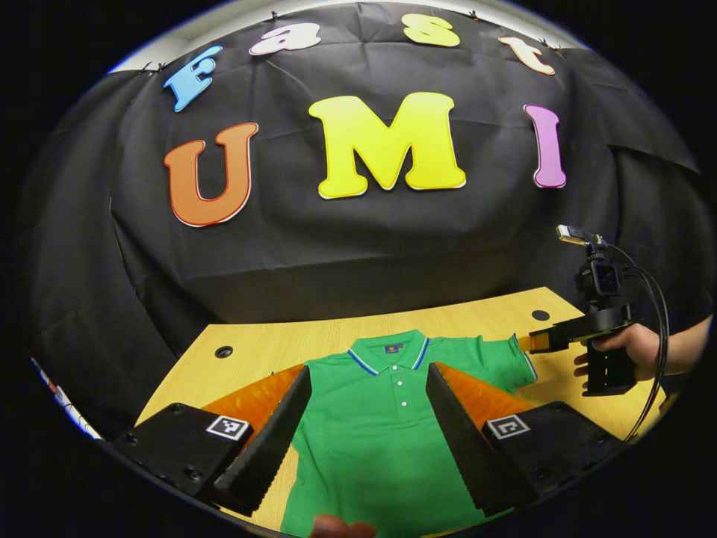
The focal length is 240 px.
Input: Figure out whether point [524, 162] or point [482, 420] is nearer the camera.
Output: Point [482, 420]
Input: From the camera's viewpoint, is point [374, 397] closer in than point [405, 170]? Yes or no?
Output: Yes
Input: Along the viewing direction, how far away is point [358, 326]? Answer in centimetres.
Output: Around 57.4 cm
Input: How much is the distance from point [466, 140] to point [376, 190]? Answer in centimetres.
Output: Around 26.0 cm
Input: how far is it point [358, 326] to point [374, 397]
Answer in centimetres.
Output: Around 24.4 cm
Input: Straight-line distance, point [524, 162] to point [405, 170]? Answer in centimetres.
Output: Around 30.8 cm
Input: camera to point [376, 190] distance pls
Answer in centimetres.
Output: Around 50.5 cm
